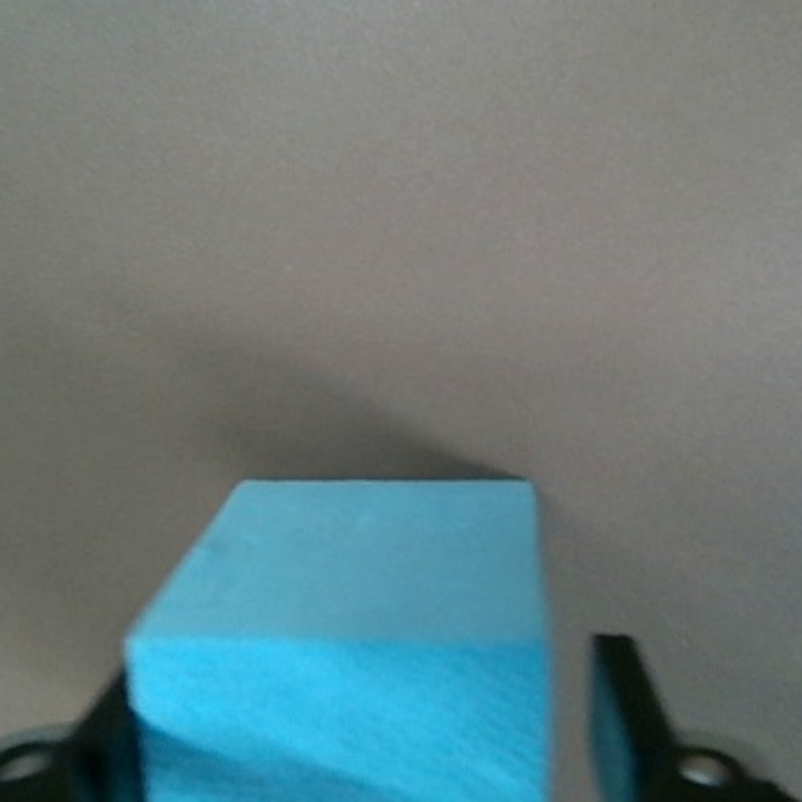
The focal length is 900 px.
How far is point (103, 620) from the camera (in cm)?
18.6
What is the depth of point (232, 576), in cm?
13.8
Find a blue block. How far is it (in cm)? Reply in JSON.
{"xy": [341, 654], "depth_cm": 11.9}
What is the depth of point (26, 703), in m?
0.190
